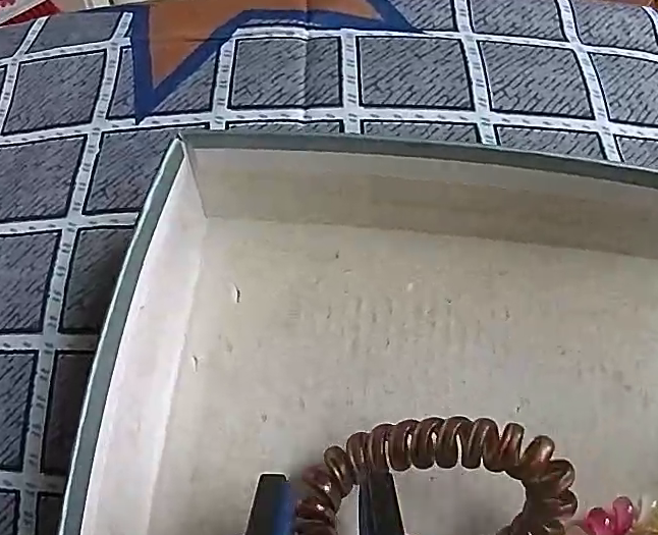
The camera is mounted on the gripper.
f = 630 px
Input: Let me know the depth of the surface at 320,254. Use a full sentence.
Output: The distance from the camera to the surface at 320,254 is 16.8 cm.
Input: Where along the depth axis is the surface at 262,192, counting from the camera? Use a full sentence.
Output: The image puts the surface at 262,192 at a depth of 16.2 cm.
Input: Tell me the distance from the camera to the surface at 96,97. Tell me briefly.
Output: The surface at 96,97 sits 20.6 cm from the camera.
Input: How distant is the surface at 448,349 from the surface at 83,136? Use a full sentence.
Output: The surface at 448,349 lies at a distance from the surface at 83,136 of about 13.8 cm.
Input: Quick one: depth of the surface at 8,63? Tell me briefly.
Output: The surface at 8,63 is at a depth of 21.5 cm.
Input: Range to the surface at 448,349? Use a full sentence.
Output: The camera's distance to the surface at 448,349 comes out to 15.4 cm.
